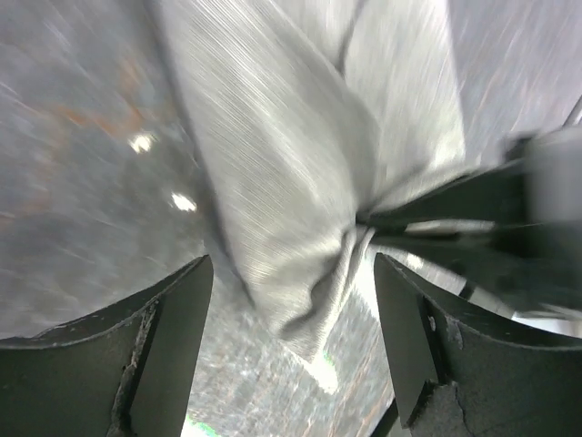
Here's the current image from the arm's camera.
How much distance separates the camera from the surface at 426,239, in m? 0.175
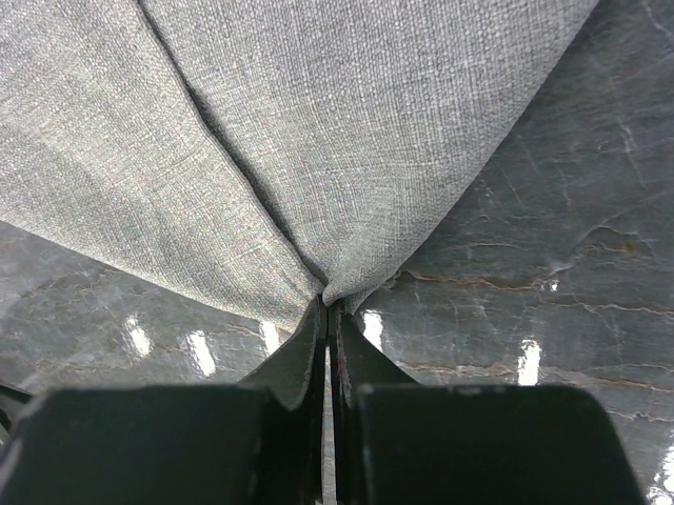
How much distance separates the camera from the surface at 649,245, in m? 0.101
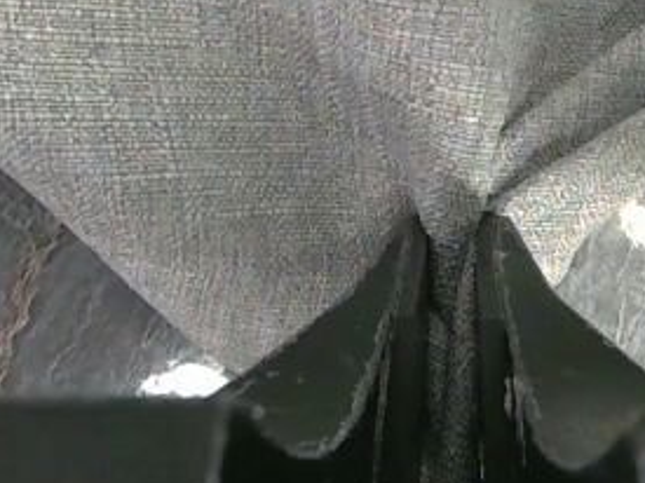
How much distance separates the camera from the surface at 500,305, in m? 0.109
